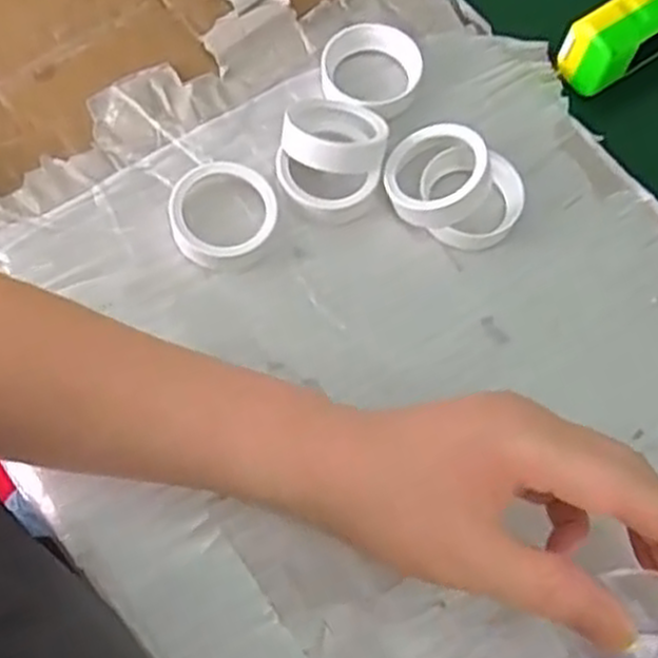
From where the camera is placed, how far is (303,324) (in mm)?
406

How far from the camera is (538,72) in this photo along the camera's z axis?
0.459 m

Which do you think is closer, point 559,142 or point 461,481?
point 461,481

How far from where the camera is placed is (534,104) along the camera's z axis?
451 mm

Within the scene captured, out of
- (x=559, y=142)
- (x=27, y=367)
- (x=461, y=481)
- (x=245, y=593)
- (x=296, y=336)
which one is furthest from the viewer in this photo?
(x=559, y=142)

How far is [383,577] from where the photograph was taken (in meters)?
0.360

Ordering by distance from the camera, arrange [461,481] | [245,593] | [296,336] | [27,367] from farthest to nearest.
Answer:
1. [296,336]
2. [245,593]
3. [27,367]
4. [461,481]

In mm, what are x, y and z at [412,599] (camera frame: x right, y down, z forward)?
(37, 119, 357)

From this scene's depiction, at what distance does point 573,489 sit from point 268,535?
147mm

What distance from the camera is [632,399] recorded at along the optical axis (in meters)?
0.392

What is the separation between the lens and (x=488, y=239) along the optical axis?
41.8 cm

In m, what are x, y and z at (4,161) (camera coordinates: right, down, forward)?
(-0.160, -0.082, 0.424)

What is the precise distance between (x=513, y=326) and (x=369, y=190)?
0.317 feet

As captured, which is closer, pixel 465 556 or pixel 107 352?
pixel 465 556

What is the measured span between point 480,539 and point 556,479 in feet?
0.104

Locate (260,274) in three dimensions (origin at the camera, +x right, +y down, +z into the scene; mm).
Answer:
(-33, -26, 412)

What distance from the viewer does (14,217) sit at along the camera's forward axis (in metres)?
0.414

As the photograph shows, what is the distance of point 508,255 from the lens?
41.8cm

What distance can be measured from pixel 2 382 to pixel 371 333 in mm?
174

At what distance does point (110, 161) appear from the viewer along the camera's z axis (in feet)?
1.419

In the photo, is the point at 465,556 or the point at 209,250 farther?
the point at 209,250

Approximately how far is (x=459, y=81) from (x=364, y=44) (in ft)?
0.176

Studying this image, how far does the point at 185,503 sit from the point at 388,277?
0.487ft
